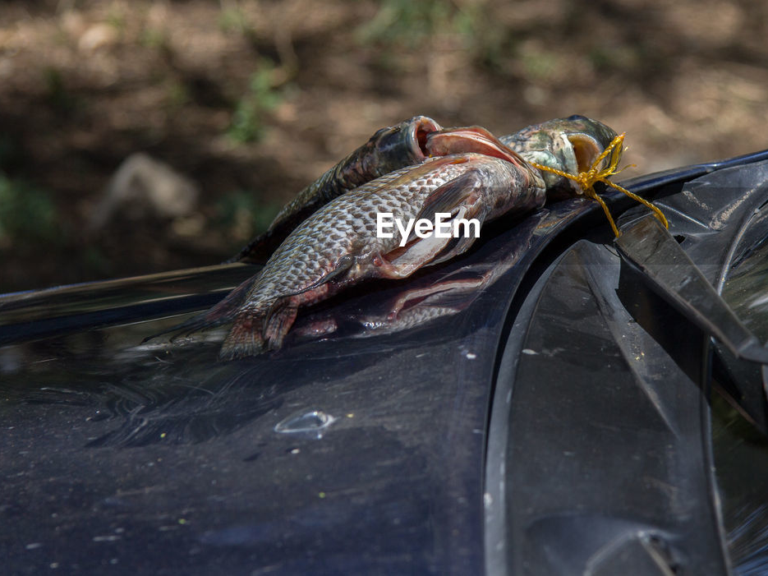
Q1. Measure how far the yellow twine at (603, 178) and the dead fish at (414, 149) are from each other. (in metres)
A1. Approximately 0.115 m.

